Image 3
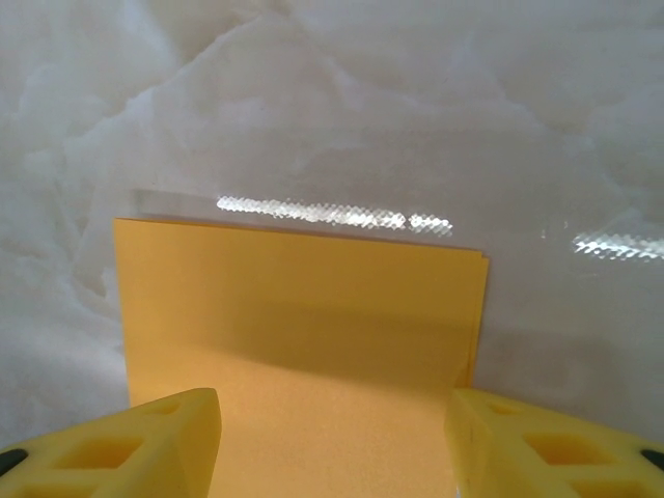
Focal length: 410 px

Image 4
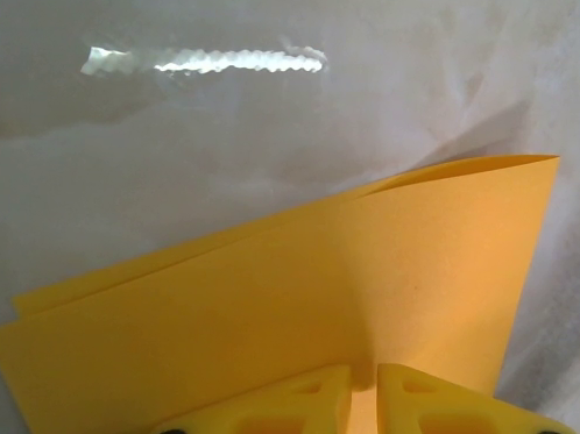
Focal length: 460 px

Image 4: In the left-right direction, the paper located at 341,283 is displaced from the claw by 3 millimeters left.
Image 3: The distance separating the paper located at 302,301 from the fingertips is 27 millimeters.
